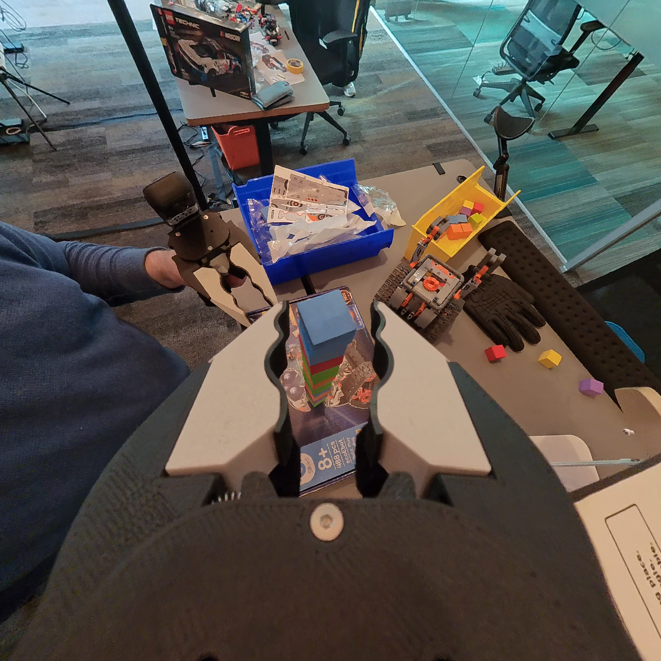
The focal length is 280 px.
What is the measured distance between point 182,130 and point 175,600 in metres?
3.00

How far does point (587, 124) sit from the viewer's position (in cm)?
275.3

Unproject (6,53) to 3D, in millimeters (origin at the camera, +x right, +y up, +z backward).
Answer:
(-2809, 2394, -2400)

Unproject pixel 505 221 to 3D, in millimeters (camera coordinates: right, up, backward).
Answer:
(446, 279, -708)

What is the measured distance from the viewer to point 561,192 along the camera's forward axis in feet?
7.78

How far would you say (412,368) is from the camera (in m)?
0.09

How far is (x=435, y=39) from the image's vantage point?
3.11 meters

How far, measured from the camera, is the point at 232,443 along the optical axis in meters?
0.07

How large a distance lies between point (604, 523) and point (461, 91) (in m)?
3.82

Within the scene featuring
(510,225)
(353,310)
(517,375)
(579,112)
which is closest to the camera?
(353,310)

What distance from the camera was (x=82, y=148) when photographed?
6.897ft

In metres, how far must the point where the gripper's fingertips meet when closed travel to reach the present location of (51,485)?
0.30

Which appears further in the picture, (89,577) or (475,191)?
(475,191)

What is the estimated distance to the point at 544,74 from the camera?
2329mm

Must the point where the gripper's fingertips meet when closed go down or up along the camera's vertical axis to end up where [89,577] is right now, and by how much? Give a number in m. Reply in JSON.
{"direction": "down", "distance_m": 0.056}

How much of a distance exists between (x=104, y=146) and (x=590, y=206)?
155.73 inches

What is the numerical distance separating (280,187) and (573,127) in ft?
11.68

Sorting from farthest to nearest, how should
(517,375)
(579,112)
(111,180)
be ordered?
(579,112) → (111,180) → (517,375)

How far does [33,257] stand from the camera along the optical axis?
34.3 centimetres

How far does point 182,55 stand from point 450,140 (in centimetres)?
215.4

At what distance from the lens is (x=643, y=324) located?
3.014 ft

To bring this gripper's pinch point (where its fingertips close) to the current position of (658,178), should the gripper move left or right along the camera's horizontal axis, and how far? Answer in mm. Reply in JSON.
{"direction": "right", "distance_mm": 3011}

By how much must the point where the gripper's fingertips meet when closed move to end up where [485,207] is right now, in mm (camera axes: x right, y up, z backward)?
(401, 302, -563)

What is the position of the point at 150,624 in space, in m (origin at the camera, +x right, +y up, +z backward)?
(-0.025, -0.041, -0.039)

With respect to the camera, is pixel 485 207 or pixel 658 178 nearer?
pixel 485 207

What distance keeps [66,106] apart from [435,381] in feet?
11.74

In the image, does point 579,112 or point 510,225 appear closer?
point 510,225
